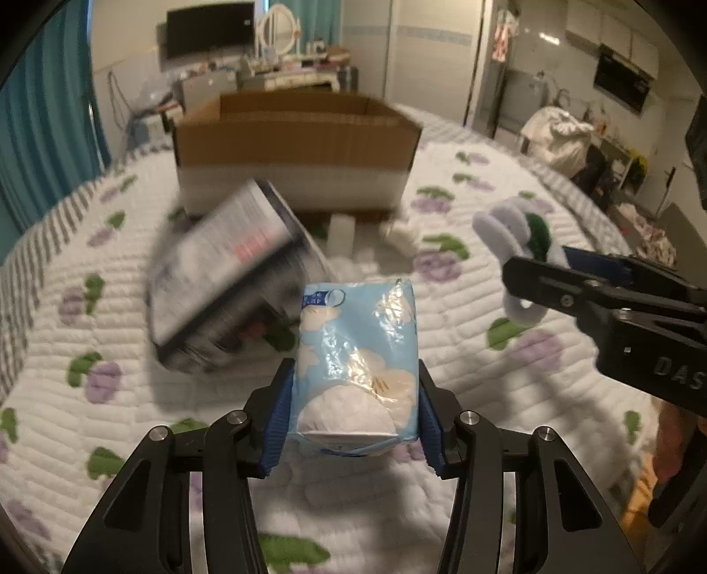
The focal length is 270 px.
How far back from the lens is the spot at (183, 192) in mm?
The distance from the camera to the spot at (183, 192) is 195 mm.
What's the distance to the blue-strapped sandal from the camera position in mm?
I don't see a blue-strapped sandal.
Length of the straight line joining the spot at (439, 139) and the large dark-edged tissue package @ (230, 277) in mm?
Between the spot at (439, 139) and the large dark-edged tissue package @ (230, 277), the distance is 502 mm.
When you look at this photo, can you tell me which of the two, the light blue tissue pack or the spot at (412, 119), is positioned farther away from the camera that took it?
Of the pair the light blue tissue pack and the spot at (412, 119), the one farther out is the spot at (412, 119).
